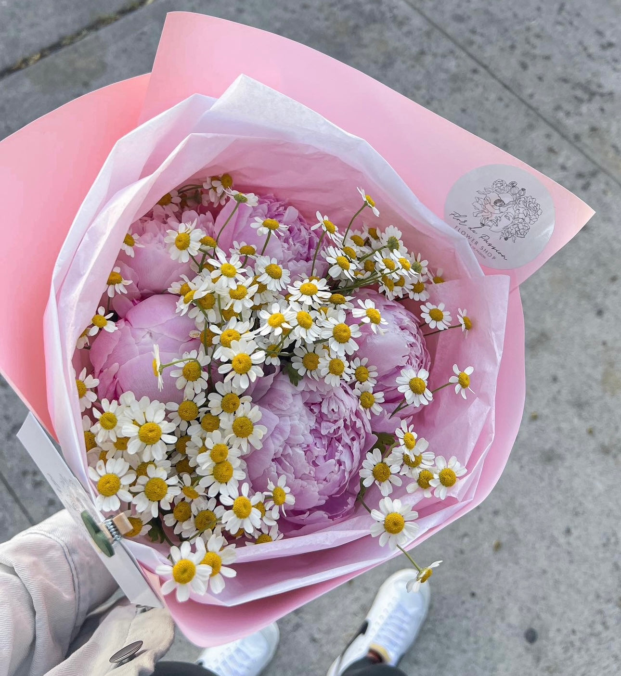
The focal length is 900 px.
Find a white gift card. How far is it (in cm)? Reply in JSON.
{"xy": [80, 505], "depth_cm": 53.8}
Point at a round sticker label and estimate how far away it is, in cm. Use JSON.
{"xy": [501, 214], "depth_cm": 62.6}
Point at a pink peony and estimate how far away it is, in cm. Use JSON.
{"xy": [312, 448], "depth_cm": 55.7}
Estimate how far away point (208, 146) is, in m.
0.572
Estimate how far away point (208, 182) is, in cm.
61.1
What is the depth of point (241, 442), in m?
0.533
